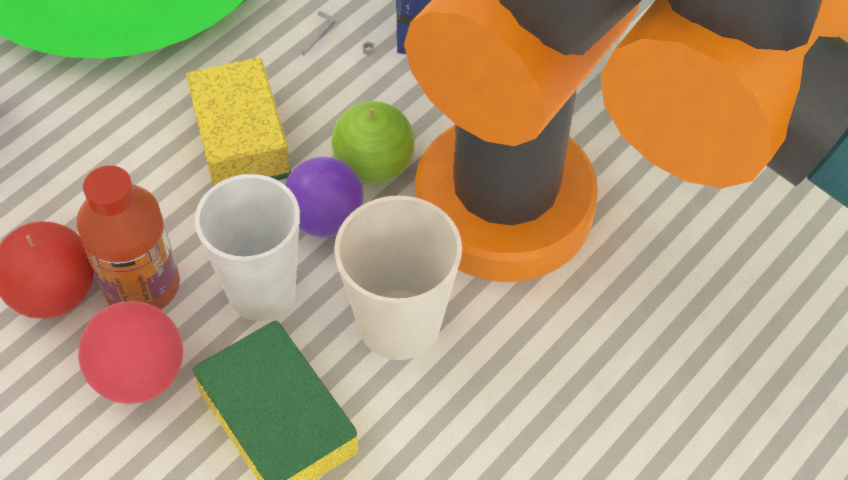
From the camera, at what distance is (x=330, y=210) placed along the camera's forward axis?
2.834 feet

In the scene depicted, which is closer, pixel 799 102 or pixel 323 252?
pixel 799 102

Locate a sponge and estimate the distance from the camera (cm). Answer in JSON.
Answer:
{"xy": [239, 121], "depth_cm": 91.3}

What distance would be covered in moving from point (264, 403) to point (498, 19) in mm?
287

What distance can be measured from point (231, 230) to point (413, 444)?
0.622 ft

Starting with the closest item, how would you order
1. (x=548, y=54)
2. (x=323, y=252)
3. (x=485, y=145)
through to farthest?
1. (x=548, y=54)
2. (x=485, y=145)
3. (x=323, y=252)

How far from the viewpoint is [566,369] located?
0.85 metres

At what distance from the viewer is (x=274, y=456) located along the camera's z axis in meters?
0.78

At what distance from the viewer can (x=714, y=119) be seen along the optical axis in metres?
0.64

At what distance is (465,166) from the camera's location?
33.14 inches

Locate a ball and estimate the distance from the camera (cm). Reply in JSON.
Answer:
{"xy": [130, 352], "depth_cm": 78.2}

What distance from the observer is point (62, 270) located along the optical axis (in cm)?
82.7

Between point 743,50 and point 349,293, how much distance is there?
299 mm

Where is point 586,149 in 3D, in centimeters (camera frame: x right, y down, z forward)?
(12.4, -6.9, 95.1)

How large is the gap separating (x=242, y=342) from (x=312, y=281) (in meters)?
0.09

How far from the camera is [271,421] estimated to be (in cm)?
79.0

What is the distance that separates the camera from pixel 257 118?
91.4cm

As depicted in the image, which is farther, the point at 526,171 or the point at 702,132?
the point at 526,171

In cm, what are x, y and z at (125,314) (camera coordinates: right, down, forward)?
(-18.9, 4.7, 79.4)
